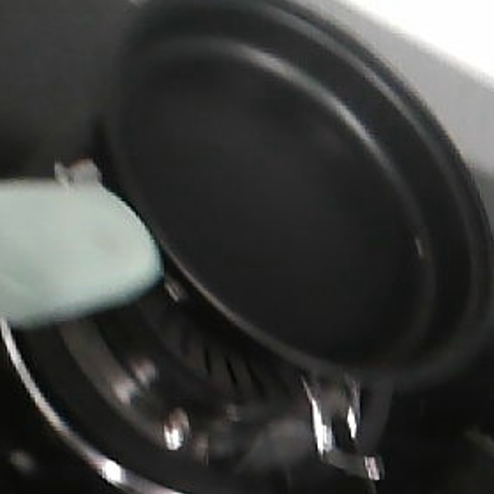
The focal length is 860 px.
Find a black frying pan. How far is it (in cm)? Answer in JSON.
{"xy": [299, 186], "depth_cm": 33.2}
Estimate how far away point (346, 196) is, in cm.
34.4
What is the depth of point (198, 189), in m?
0.301
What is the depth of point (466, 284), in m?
0.332
